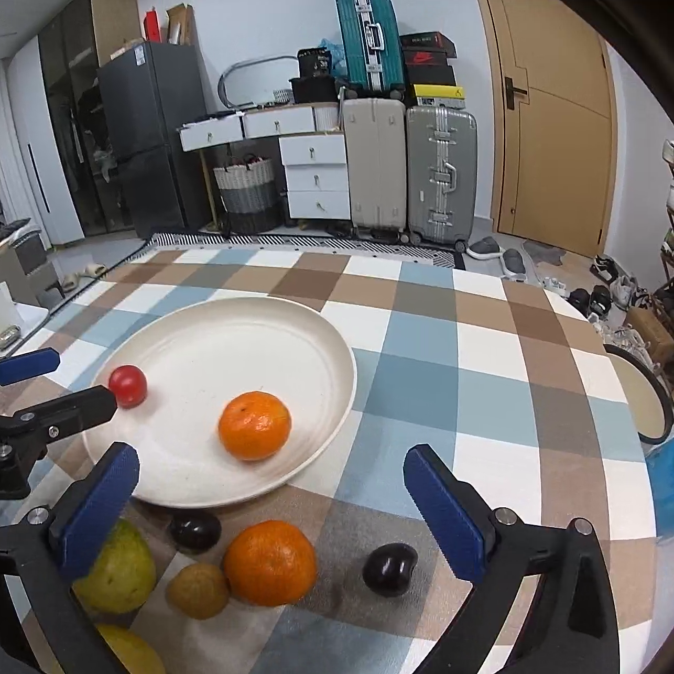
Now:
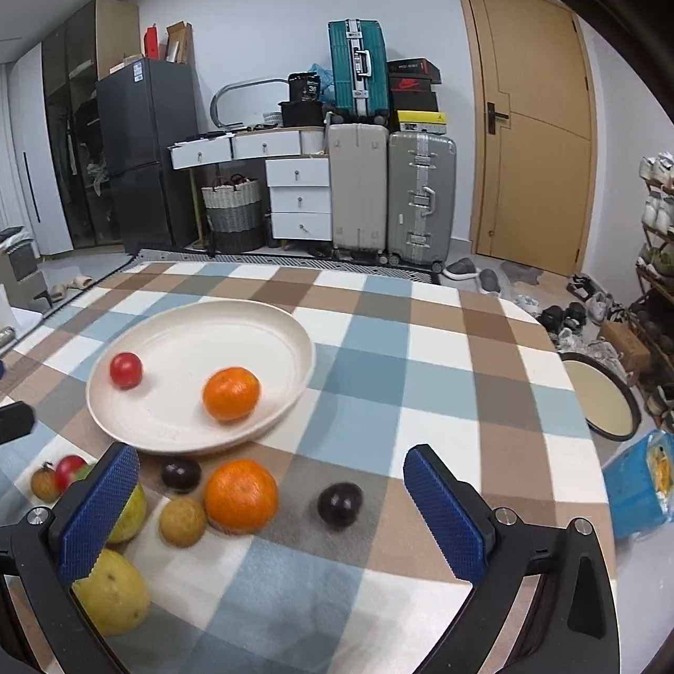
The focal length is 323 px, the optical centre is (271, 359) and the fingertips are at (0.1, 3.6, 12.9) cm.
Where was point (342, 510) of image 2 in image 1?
[394, 579]
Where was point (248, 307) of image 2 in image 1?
[268, 305]
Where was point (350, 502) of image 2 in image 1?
[404, 568]
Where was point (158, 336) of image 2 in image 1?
[164, 342]
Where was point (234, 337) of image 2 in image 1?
[255, 341]
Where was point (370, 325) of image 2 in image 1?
[412, 323]
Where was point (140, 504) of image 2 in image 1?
[147, 565]
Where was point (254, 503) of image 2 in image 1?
[287, 570]
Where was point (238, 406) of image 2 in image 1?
[264, 446]
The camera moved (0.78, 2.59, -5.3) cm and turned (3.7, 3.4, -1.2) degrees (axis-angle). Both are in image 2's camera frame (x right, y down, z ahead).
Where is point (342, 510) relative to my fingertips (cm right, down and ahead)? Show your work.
In image 1: (394, 579)
Lens distortion: too large to triangulate
Depth ≈ 16.3 cm
Right of the camera ≈ 4.0 cm
Down from the camera ≈ 8.4 cm
From the fingertips = (right, down, depth) − fingertips = (4.0, 8.4, 16.3) − (0.1, 3.6, 12.9) = (3.9, 4.8, 3.4) cm
If I closed now, would that point be between the fingertips? no
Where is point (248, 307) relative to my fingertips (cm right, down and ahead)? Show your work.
In image 1: (268, 305)
Lens distortion: small
Corrected for the turn = (268, 305) rotated by (-3.7, -3.4, 1.2) degrees = (250, 326)
Disparity in y = 326 − 307 = 19 px
Pixels from centre = 326 − 359 = -33 px
Depth = (focal length × move down − pixels from centre × move ahead) / disparity = (323 × 2.59 − (-33) × (-5.3)) / 19 = (836.57 − 174.9) / 19 = 661.67 / 19 = 34.8 cm
Right of the camera = (x − centre x) × depth / focal length = (248 − 271) × 34.8 / 323 = -2.5 cm
Down from the camera = (y − centre y) × depth / focal length = (307 − 359) × 34.8 / 323 = -5.6 cm
From the fingertips = (right, down, depth) − fingertips = (-2.5, -5.6, 34.8) − (0.1, 3.6, 12.9) = (-2.6, -9.2, 21.9) cm
If I closed now, would that point be between the fingertips? no
